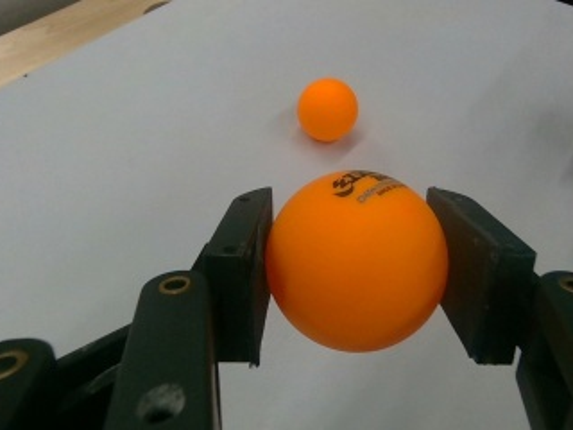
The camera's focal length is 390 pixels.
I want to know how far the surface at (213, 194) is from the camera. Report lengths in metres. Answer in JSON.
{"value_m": 0.243}
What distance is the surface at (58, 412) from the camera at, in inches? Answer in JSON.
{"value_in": 2.4}
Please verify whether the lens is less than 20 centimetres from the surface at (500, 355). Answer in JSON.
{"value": true}
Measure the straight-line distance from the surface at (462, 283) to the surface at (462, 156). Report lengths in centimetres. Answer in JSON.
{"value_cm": 20.5}
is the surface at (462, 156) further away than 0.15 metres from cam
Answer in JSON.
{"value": true}
